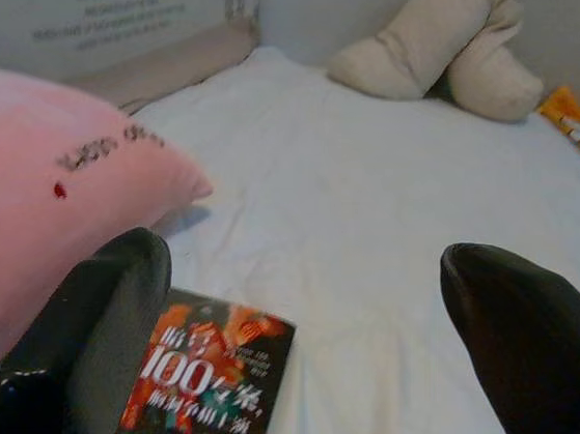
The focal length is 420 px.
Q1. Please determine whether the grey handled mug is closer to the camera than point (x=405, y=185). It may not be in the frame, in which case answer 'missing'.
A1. missing

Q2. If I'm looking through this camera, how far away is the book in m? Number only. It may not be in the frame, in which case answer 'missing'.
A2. 0.279

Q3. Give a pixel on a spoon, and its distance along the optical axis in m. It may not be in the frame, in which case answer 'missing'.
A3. missing

